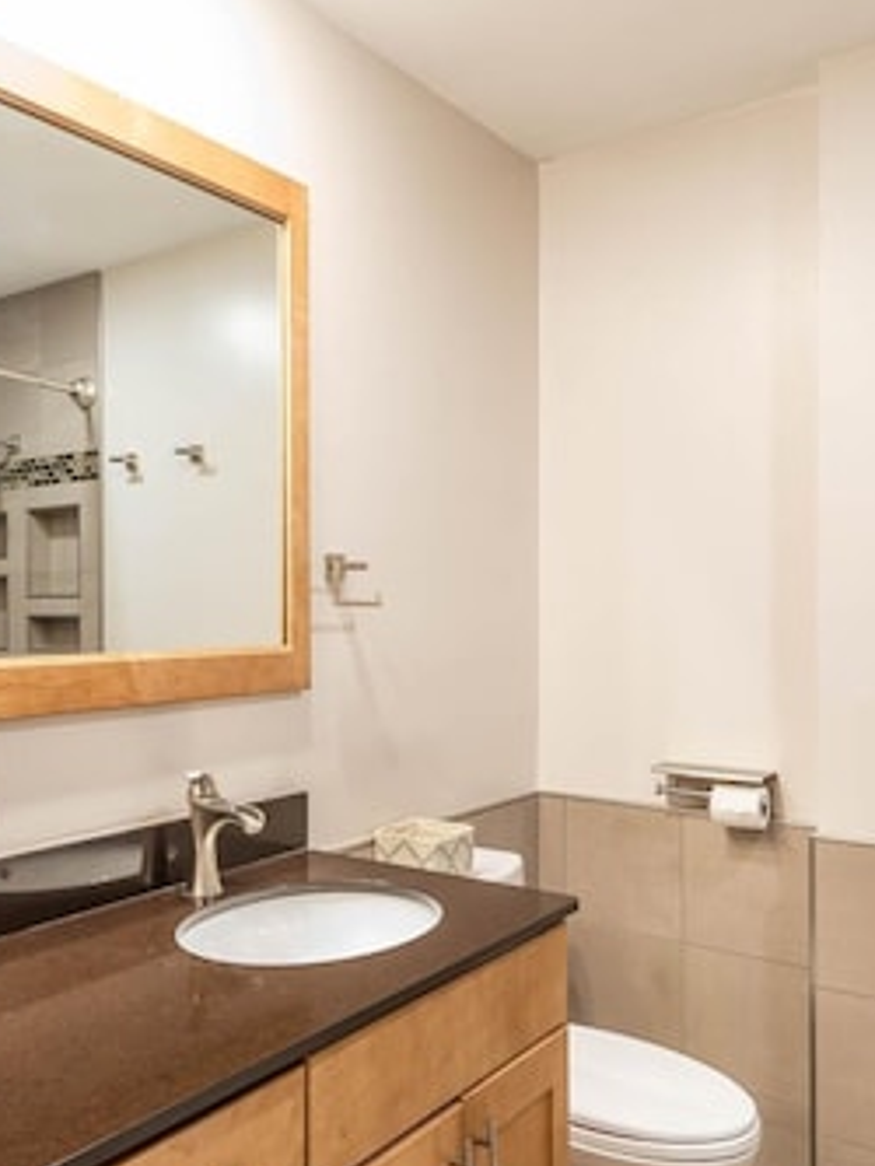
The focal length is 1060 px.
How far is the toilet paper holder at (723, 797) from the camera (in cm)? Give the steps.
Edge pixels: (654, 792), (778, 801)
True size ≈ 28.2 cm
Size in the image = √((778 - 654)² + (801 - 792)²) = 124 px
Depth = focal length · true size / size in the image = 1060 · 28.2 / 124 = 241.1 cm
